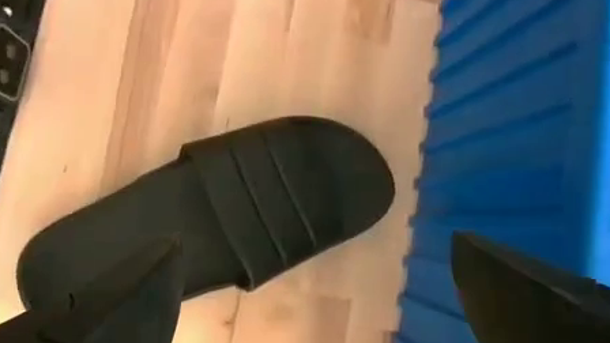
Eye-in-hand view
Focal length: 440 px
point (368, 320) distance to camera: 351 millimetres
point (519, 193) or point (582, 153) farther away: point (519, 193)
camera proximity point (409, 33) vs point (192, 300): point (192, 300)
point (326, 142) distance from viewpoint: 331 millimetres
point (576, 301) observed depth: 71 millimetres
